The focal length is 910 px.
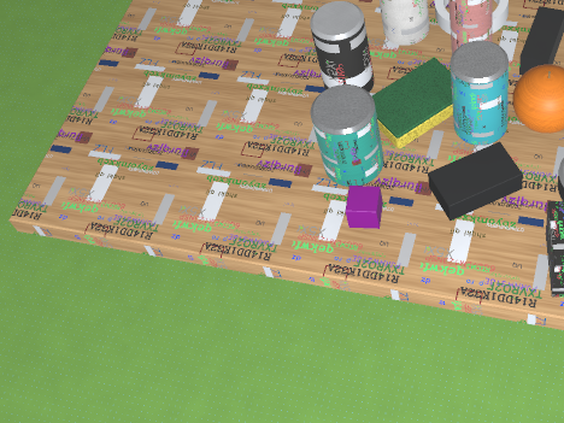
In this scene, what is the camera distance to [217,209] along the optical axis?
1113mm

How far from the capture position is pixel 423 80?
1128 millimetres

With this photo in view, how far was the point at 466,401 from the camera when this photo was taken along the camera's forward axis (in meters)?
1.876

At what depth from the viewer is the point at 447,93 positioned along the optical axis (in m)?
1.109

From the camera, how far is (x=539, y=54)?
1.106 meters

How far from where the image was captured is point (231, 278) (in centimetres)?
215.6

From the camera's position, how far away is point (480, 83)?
3.254 feet

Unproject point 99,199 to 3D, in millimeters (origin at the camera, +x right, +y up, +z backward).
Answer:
(-227, 15, -1156)

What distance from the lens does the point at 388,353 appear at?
1971mm

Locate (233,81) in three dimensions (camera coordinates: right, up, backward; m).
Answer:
(-0.066, 0.175, -1.226)

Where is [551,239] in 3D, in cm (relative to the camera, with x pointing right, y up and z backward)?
(28.2, -3.0, -93.2)

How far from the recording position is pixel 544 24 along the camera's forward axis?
1.132 meters
